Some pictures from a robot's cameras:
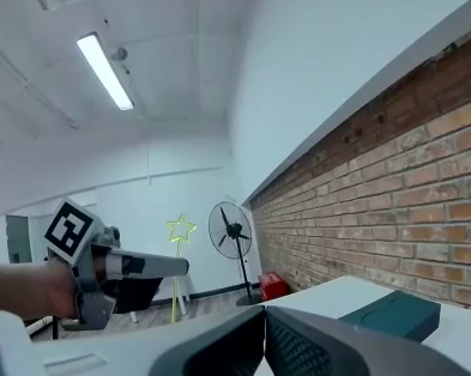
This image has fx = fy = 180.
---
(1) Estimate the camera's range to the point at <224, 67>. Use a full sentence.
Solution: The range from the camera to the point at <224, 67> is 2.21 meters.
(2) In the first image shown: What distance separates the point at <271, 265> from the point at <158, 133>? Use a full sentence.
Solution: The actual distance between the point at <271, 265> and the point at <158, 133> is close to 2.81 meters.
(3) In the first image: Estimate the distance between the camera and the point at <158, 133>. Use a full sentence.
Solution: From where the picture was taken, the point at <158, 133> is about 3.11 meters away.
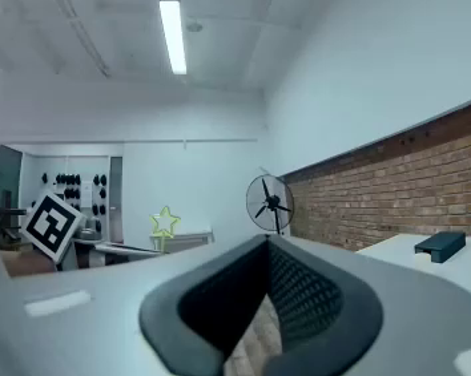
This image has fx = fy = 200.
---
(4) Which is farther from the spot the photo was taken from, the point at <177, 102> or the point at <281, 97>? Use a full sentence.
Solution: Between the point at <281, 97> and the point at <177, 102>, the one that lies farther from the camera is the point at <177, 102>.
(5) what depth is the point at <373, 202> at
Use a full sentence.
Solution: The distance between the camera and the point at <373, 202> comes out to 1.38 meters.
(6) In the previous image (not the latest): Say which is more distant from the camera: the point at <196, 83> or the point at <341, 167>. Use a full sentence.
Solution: Of the two, the point at <196, 83> and the point at <341, 167>, the farther is the point at <196, 83>.
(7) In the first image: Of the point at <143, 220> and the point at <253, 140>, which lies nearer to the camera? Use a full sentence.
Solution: Between the point at <143, 220> and the point at <253, 140>, the one closer to the camera is the point at <253, 140>.
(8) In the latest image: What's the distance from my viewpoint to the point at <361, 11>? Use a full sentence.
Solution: The camera is separated from the point at <361, 11> by 0.89 meters.
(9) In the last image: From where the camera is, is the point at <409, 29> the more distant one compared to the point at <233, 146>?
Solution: nope
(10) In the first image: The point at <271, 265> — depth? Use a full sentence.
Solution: The camera sees the point at <271, 265> at a depth of 2.05 meters.
